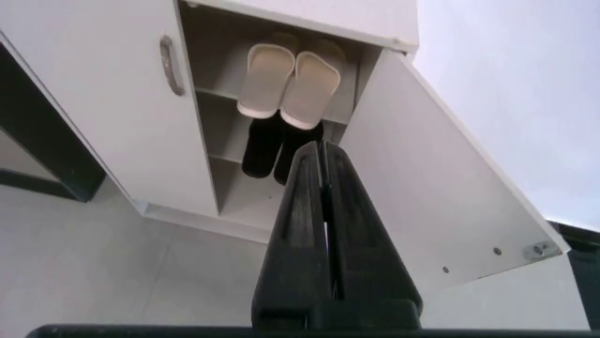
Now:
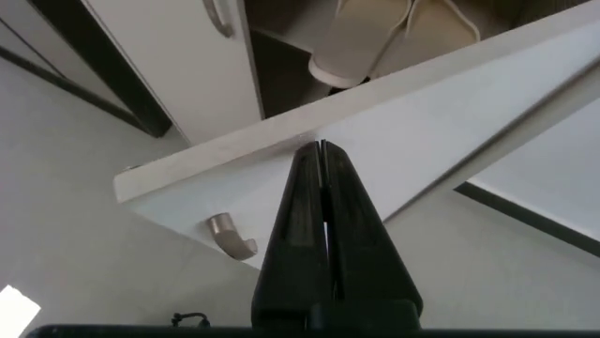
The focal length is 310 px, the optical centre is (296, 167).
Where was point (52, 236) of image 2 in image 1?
out of view
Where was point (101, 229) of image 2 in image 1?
[29, 310]
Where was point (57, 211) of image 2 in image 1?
out of view
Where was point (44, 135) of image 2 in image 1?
out of view
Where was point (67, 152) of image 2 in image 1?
out of view
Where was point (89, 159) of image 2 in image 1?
out of view
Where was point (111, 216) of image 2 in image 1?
[39, 293]
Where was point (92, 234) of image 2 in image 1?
[17, 319]
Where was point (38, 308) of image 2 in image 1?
out of view
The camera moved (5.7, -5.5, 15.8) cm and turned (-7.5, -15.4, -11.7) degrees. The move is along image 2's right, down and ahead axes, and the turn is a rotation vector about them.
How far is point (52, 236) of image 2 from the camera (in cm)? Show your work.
Same point in image 1: out of view, so can't triangulate
Depth by eye ≈ 105.0 cm
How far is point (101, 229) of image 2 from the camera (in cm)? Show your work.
Same point in image 1: (29, 310)
Lens distortion: small
With the camera's turn undone = (29, 310) rotated by (7.5, 15.4, 11.7) degrees = (141, 207)
Disparity in x = 141 - 101 = 40 px
Pixels from centre = 141 - 296 = -155 px
Depth = (focal length × move right - pixels from centre × move ahead) / disparity = (310 × 5.7 - (-155) × 15.8) / 40 = (1767 - (-2449)) / 40 = 4216 / 40 = 105.4 cm
